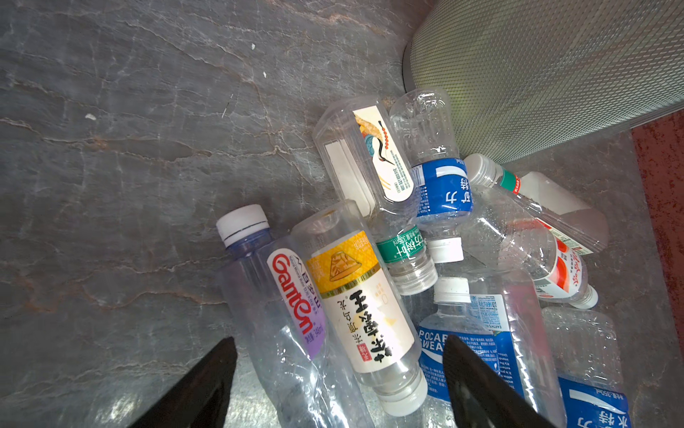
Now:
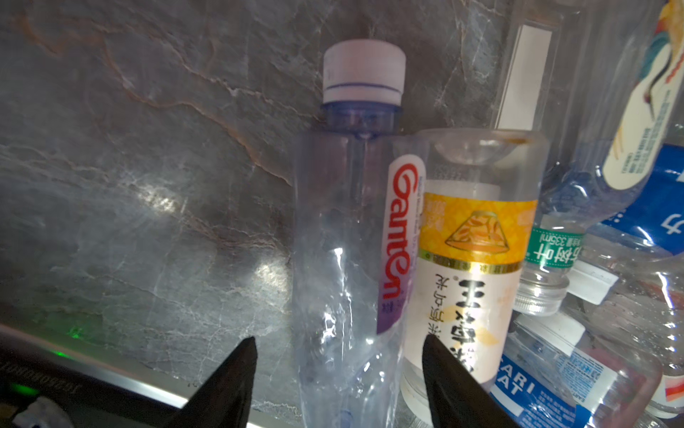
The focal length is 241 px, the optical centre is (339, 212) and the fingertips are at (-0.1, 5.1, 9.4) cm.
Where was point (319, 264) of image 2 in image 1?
[261, 340]
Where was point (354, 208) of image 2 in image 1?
[261, 294]
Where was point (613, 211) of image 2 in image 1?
[416, 208]
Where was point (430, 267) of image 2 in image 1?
[332, 300]
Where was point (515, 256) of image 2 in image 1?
[368, 265]
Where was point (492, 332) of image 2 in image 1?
[388, 315]
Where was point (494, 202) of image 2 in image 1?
[337, 246]
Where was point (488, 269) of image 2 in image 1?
[358, 281]
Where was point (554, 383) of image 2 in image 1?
[472, 326]
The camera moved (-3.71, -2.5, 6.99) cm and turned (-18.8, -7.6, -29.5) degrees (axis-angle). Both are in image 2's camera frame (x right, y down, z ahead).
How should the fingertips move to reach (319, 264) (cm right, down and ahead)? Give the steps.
In image 1: (261, 340)
Lens distortion: small, but non-square pixels can throw off triangulation
Depth ≈ 9.2 cm
Right of the camera = (x - centre x) × depth / focal length = (319 - 339) × 9.2 / 241 = -0.8 cm
Down from the camera = (y - centre y) × depth / focal length = (264 - 212) × 9.2 / 241 = 2.0 cm
From the fingertips = (right, down, depth) - fingertips = (-0.8, 2.0, 9.2) - (-0.1, 5.1, 9.4) = (-0.7, -3.1, -0.2) cm
Between the fingers? no
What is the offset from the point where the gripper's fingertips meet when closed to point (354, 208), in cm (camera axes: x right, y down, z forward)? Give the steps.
In image 1: (261, 294)
Lens distortion: small
Corrected for the turn = (261, 294) rotated by (18.8, 7.6, 29.5) degrees = (287, 176)
Disparity in x = 287 - 354 = -67 px
Pixels from centre = 287 - 339 = -52 px
Depth = (focal length × move right - pixels from centre × move ahead) / disparity = (241 × (-3.71) - (-52) × 6.99) / (-67) = (-894.11 - (-363.48)) / (-67) = -530.63 / (-67) = 7.9 cm
Right of the camera = (x - centre x) × depth / focal length = (354 - 339) × 7.9 / 241 = 0.5 cm
Down from the camera = (y - centre y) × depth / focal length = (208 - 212) × 7.9 / 241 = -0.1 cm
From the fingertips = (right, down, depth) - fingertips = (0.5, -0.1, 7.9) - (-0.1, 5.1, 9.4) = (0.6, -5.2, -1.5) cm
Between the fingers? no
